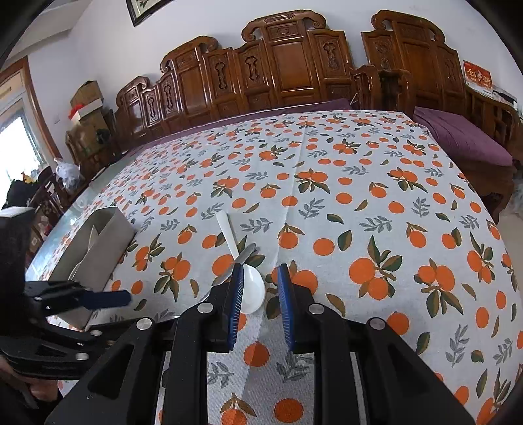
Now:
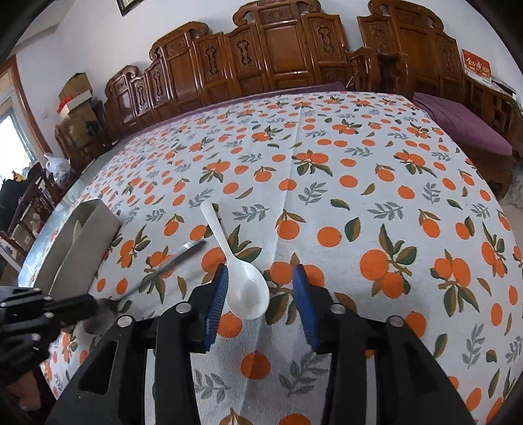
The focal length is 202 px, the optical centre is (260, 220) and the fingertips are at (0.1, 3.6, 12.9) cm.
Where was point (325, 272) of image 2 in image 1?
[319, 276]
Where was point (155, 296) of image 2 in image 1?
[169, 295]
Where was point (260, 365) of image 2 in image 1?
[260, 354]
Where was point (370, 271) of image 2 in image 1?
[358, 276]
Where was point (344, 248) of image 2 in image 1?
[336, 257]
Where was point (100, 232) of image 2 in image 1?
[116, 238]
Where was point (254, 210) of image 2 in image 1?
[259, 223]
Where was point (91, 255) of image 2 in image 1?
[107, 258]
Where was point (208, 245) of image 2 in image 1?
[218, 252]
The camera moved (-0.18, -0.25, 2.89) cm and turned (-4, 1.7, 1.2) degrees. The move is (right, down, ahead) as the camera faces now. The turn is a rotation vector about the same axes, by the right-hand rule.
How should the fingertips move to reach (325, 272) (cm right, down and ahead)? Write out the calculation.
In image 1: (319, 276)
Lens distortion: too large to triangulate
Estimated depth ≈ 14.5 cm
Right of the camera ≈ 5.0 cm
Down from the camera ≈ 4.0 cm
Offset = (right, down, depth) - fingertips = (5.0, 4.0, 14.5) - (0.1, 3.6, 12.9) = (4.9, 0.4, 1.6) cm
Between the fingers? maybe
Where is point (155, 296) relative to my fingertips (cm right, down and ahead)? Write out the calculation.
In image 1: (169, 295)
Lens distortion: large, but it has little effect on this depth
Corrected for the turn = (169, 295) rotated by (4, -1.7, -1.2) degrees = (165, 282)
Shift in y = 282 - 296 = -14 px
Pixels from centre = 282 - 220 = 62 px
Depth = (focal length × move down - pixels from centre × move ahead) / shift = (202 × (-0.25) - 62 × 2.89) / (-14) = (-50.5 - 179.18) / (-14) = -229.68 / (-14) = 16.4 cm
Right of the camera ≈ -10.0 cm
Down from the camera ≈ 7.2 cm
Offset = (right, down, depth) - fingertips = (-10.0, 7.2, 16.4) - (0.1, 3.6, 12.9) = (-10.1, 3.6, 3.5) cm
Between the fingers? no
